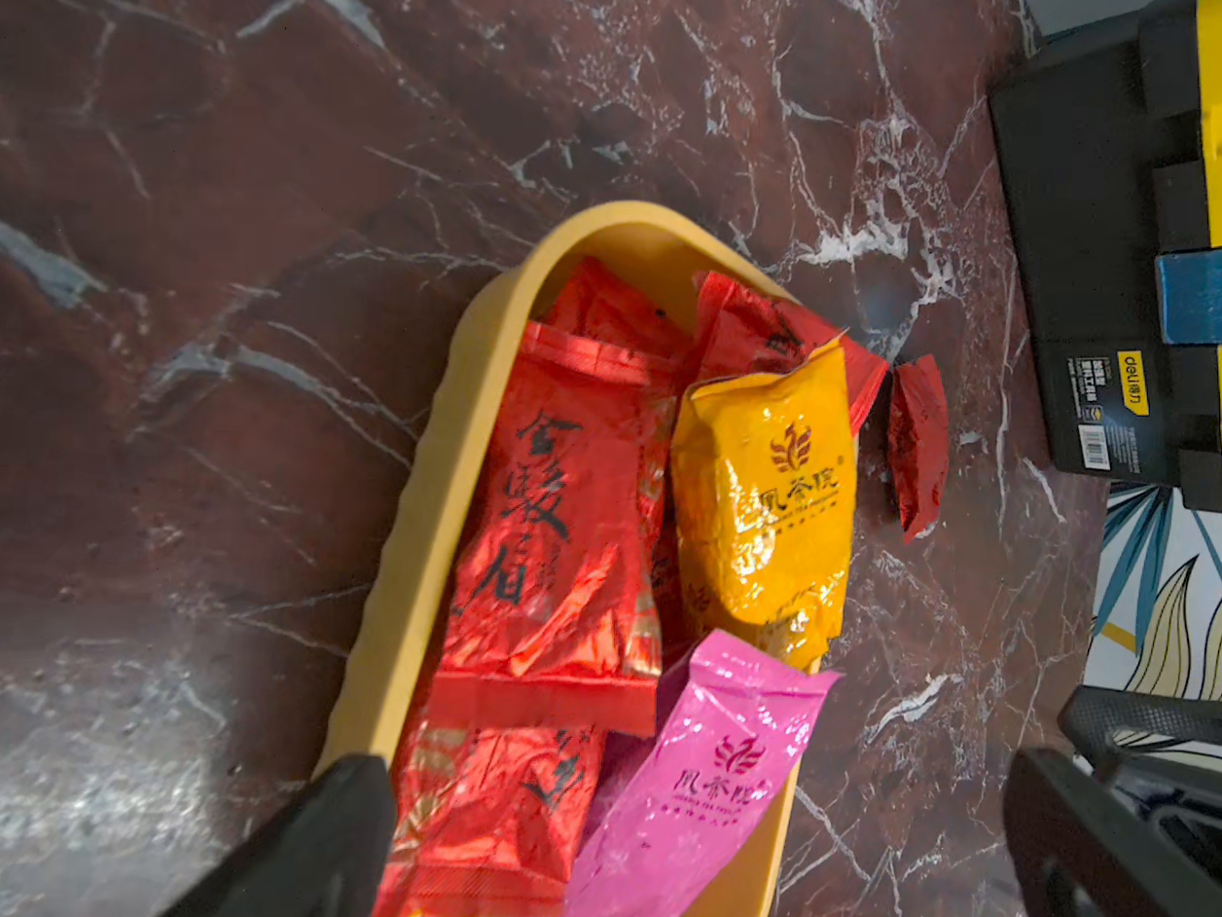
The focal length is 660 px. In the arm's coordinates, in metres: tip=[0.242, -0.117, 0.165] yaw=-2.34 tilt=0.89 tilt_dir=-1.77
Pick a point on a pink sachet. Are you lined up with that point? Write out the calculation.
Pink sachet: pixel (689, 788)
Going straight down, the gripper lands at: (456, 639)
Gap right in the image ≈ 0.063 m
Gap up in the image ≈ -0.055 m
Image right, in the arm's axes = (cos(yaw), sin(yaw)) = (cos(-2.34), sin(-2.34)) = (-0.696, -0.718)
Image up, in the arm's axes = (-sin(yaw), cos(yaw)) = (0.718, -0.696)
Move = gap right × image right + gap up × image up = 0.063 × (-0.696, -0.718) + (-0.055) × (0.718, -0.696) = (-0.083, -0.007) m
Goal = tip + move = (0.242, -0.117) + (-0.083, -0.007) = (0.159, -0.124) m
Distance to move = √((-0.083)² + (-0.007)²) = 0.083 m
Lined up (within 0.02 m)? 0.083 ≥ 0.02, so no
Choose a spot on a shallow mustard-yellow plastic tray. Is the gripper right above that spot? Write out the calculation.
Shallow mustard-yellow plastic tray: pixel (656, 249)
Going straight down, the gripper lands at: (456, 639)
Gap right in the image ≈ 0.076 m
Gap up in the image ≈ 0.093 m
Image right, in the arm's axes = (cos(yaw), sin(yaw)) = (cos(-2.34), sin(-2.34)) = (-0.696, -0.718)
Image up, in the arm's axes = (-sin(yaw), cos(yaw)) = (0.718, -0.696)
Move = gap right × image right + gap up × image up = 0.076 × (-0.696, -0.718) + 0.093 × (0.718, -0.696) = (0.014, -0.119) m
Goal = tip + move = (0.242, -0.117) + (0.014, -0.119) = (0.256, -0.236) m
Distance to move = √(0.014² + (-0.119)²) = 0.120 m
Lined up (within 0.02 m)? 0.120 ≥ 0.02, so no
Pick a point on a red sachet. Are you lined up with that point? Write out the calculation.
Red sachet: pixel (922, 420)
Going straight down, the gripper lands at: (456, 639)
Gap right in the image ≈ 0.310 m
Gap up in the image ≈ 0.031 m
Image right, in the arm's axes = (cos(yaw), sin(yaw)) = (cos(-2.34), sin(-2.34)) = (-0.696, -0.718)
Image up, in the arm's axes = (-sin(yaw), cos(yaw)) = (0.718, -0.696)
Move = gap right × image right + gap up × image up = 0.310 × (-0.696, -0.718) + 0.031 × (0.718, -0.696) = (-0.194, -0.244) m
Goal = tip + move = (0.242, -0.117) + (-0.194, -0.244) = (0.048, -0.361) m
Distance to move = √((-0.194)² + (-0.244)²) = 0.312 m
Lined up (within 0.02 m)? 0.312 ≥ 0.02, so no
